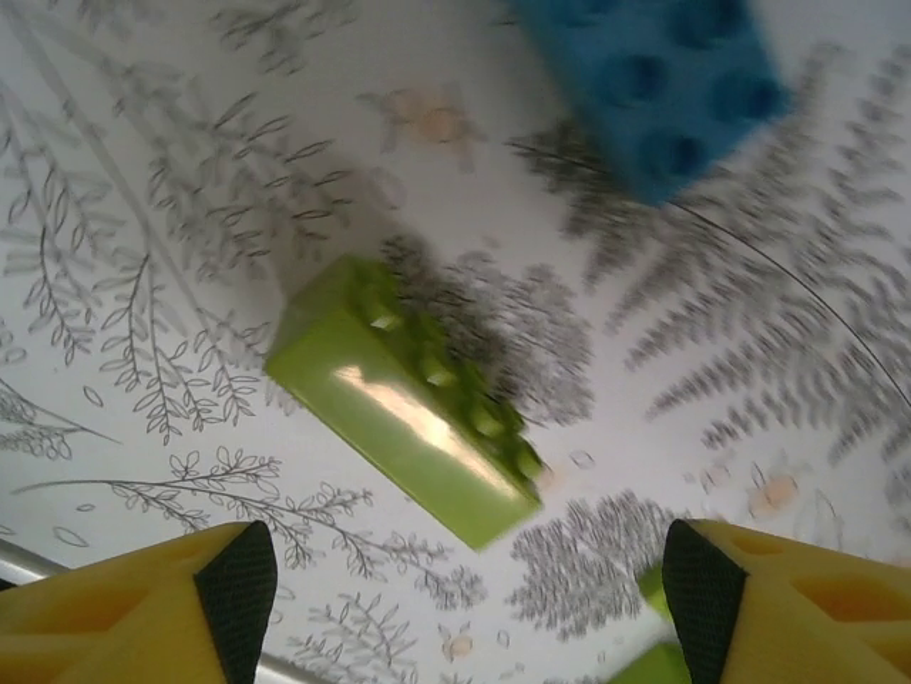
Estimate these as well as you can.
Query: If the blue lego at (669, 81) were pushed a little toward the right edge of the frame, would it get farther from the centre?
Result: Yes.
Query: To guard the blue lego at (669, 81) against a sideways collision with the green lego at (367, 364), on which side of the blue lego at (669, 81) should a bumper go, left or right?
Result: Left.
